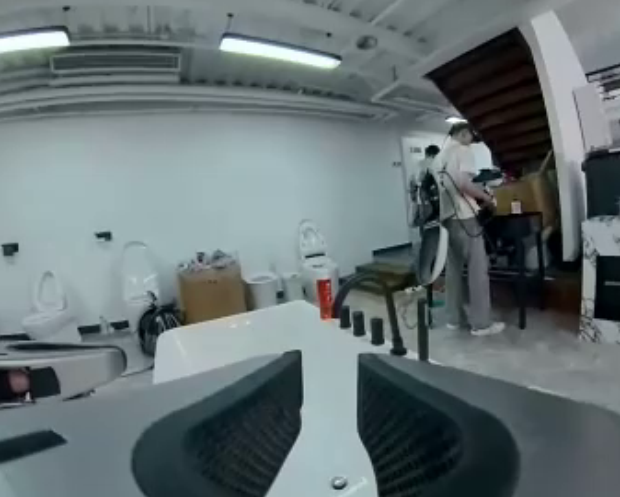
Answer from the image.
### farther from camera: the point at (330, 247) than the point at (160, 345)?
yes

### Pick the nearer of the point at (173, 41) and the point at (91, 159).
Looks like the point at (173, 41).

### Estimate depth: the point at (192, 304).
3.14 m from the camera.

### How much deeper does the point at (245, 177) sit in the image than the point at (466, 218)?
1.98 m behind.

